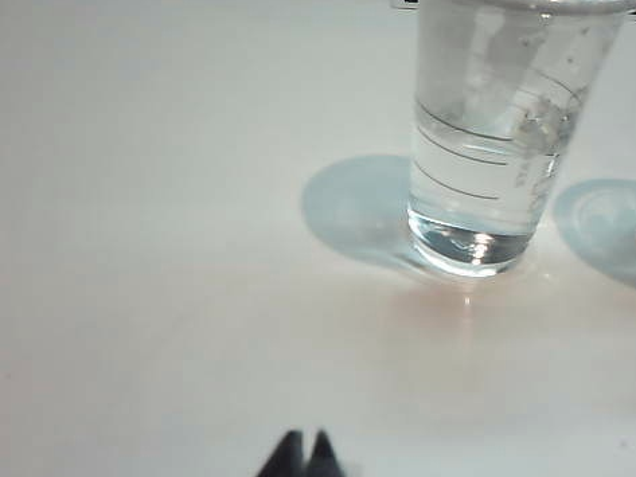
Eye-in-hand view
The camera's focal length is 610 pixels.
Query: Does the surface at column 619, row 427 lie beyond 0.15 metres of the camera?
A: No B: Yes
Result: B: Yes
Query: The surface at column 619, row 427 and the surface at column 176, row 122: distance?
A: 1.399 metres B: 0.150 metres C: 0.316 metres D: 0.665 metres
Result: C: 0.316 metres
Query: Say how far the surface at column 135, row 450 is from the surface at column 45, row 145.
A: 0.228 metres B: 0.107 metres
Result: A: 0.228 metres
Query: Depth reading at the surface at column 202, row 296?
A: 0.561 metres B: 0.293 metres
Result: B: 0.293 metres
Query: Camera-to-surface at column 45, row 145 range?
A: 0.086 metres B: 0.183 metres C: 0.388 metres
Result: C: 0.388 metres
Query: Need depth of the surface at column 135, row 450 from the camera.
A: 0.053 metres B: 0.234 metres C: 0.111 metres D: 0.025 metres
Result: B: 0.234 metres
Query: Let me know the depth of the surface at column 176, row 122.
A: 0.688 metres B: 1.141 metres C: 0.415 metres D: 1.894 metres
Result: C: 0.415 metres
